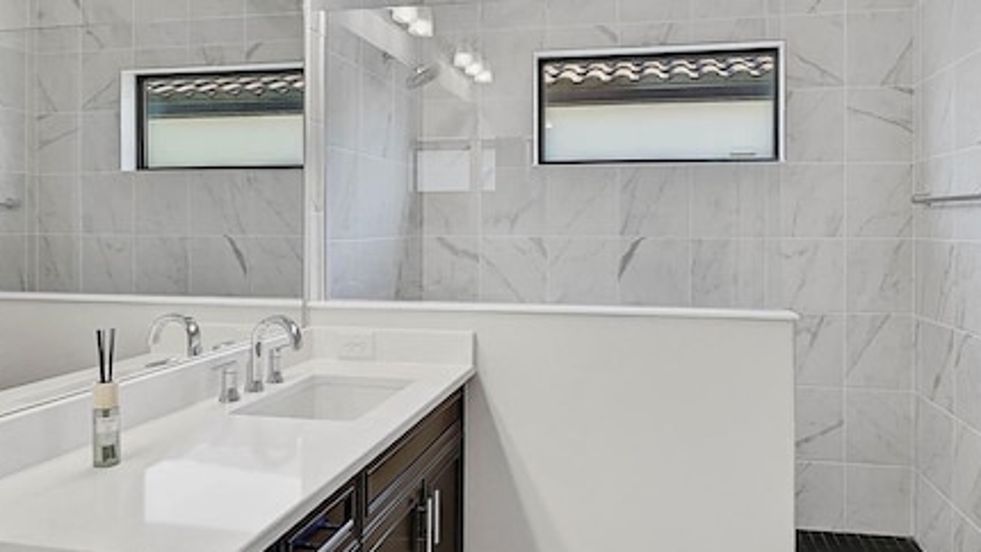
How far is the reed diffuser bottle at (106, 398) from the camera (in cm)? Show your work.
Edges: (107, 329), (106, 467)
Real size ≈ 25.3 cm
Apparent size = √((107 - 106)² + (467 - 329)²) = 138 px
Focal length ≈ 770 px
Distance = focal length · real size / apparent size = 770 · 25.3 / 138 = 141.2 cm
